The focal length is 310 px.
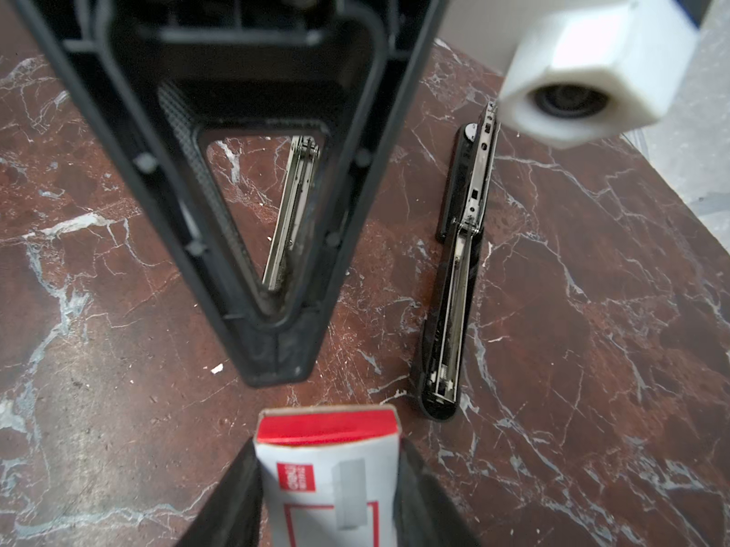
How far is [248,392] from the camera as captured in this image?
0.617 ft

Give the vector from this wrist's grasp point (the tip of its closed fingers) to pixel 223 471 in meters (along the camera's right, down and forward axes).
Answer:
(-0.069, 0.056, 0.075)

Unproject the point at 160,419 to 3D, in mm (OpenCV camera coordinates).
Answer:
(-121, 81, 167)

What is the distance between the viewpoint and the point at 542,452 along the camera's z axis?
234 mm

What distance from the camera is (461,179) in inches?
12.06

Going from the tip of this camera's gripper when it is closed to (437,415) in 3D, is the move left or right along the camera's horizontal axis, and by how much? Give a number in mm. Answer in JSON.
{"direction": "right", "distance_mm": 56}

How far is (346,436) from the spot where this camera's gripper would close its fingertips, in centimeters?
1.9

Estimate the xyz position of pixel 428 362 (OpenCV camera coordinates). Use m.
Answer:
(0.039, 0.054, 0.207)

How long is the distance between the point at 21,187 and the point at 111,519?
0.219m

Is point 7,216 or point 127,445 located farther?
point 7,216

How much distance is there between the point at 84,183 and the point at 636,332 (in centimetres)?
47.0

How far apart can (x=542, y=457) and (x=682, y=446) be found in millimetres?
125

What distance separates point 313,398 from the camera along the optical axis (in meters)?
0.199

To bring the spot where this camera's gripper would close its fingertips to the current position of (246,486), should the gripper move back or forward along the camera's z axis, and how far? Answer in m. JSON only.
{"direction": "back", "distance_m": 0.023}

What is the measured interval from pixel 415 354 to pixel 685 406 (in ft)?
0.767

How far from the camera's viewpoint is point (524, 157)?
0.363 metres

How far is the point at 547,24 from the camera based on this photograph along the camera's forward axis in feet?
0.276

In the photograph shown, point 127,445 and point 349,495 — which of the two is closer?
point 349,495

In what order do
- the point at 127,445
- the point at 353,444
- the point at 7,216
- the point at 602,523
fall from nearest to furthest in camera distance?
the point at 353,444 < the point at 127,445 < the point at 7,216 < the point at 602,523

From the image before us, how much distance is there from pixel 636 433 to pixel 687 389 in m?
0.074

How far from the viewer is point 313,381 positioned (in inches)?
8.00

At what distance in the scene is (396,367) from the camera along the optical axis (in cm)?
22.5

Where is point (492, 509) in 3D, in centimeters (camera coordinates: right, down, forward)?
(7.9, 14.1, 20.8)

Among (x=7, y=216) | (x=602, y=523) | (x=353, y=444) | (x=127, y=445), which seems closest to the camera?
(x=353, y=444)

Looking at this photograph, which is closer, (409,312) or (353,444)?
(353,444)

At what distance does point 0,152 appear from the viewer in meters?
0.195

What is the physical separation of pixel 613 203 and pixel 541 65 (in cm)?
36.4
